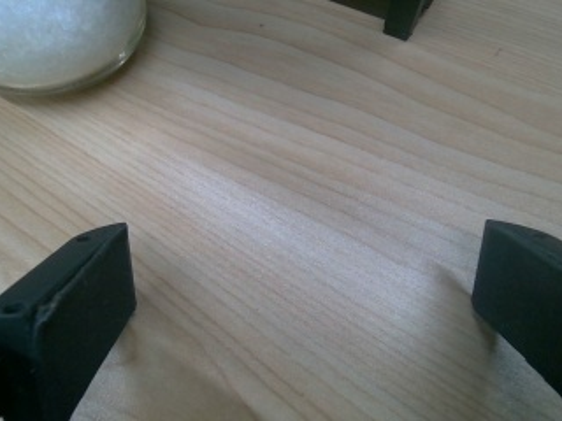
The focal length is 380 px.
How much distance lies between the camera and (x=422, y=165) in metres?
0.097

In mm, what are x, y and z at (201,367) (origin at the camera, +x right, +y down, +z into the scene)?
(-16, 31, 73)

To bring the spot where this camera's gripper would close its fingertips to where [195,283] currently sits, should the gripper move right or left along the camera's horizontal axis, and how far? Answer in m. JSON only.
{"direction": "left", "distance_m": 0.023}

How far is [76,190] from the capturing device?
91 millimetres

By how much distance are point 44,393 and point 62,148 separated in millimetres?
72

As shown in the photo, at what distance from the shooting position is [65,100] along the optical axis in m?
0.104

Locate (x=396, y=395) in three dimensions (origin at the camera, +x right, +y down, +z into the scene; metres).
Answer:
(0.022, 0.035, 0.072)

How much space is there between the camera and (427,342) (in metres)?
0.077

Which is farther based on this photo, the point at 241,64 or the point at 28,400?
the point at 241,64

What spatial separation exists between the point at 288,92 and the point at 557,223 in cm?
7.4

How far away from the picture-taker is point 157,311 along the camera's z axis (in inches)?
3.07

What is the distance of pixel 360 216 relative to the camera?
90 millimetres

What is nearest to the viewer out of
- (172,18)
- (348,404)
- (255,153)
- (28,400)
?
(28,400)

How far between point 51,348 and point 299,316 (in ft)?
0.153

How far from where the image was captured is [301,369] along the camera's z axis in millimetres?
74

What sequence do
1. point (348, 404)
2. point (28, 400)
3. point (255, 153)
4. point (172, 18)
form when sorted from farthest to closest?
point (172, 18) → point (255, 153) → point (348, 404) → point (28, 400)

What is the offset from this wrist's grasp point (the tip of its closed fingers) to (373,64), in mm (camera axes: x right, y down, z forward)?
(23, -50, 1)

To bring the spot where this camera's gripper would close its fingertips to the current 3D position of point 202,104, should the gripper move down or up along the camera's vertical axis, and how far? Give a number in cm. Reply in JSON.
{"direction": "up", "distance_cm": 3.6}

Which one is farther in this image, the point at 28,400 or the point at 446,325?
the point at 446,325

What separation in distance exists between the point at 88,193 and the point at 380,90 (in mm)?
82

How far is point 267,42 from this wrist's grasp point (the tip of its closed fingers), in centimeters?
5.9

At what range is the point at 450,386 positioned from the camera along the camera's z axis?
0.241ft

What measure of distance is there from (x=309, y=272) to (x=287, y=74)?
60 millimetres

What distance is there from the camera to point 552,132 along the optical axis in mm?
103

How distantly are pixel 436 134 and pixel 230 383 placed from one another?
0.079 meters

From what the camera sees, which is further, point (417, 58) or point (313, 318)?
point (417, 58)

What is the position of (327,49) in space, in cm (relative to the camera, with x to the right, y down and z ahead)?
(1.4, -4.9, 11.6)
